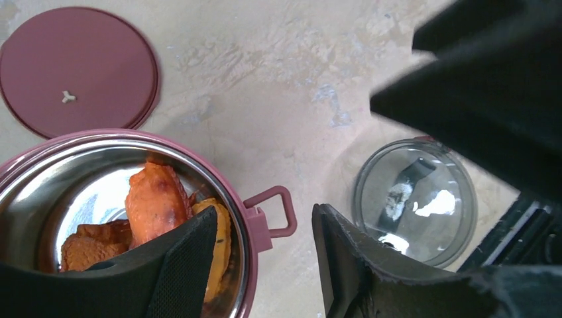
Operator: With columns numbered from the right edge, is the column shift that would bring the dark-red disc lid to the centre positive or negative?
Robot: negative
Operator: Pushing the dark-red disc lid rightward: does that bring it nearer the image centre?
Robot: yes
